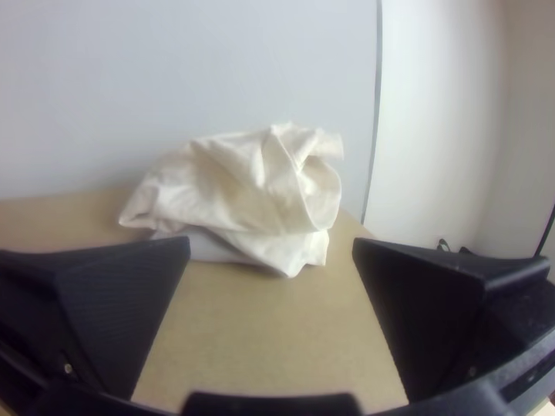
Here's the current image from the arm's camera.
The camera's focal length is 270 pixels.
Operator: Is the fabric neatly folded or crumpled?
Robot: Crumpled
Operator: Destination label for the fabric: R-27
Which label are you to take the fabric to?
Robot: R-27
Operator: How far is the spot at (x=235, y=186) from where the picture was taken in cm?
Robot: 27.2 centimetres
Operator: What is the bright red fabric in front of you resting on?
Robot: The fabric is cream, not red; it's on a tan surface.
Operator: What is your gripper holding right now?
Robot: My gripper isn't holding anything.
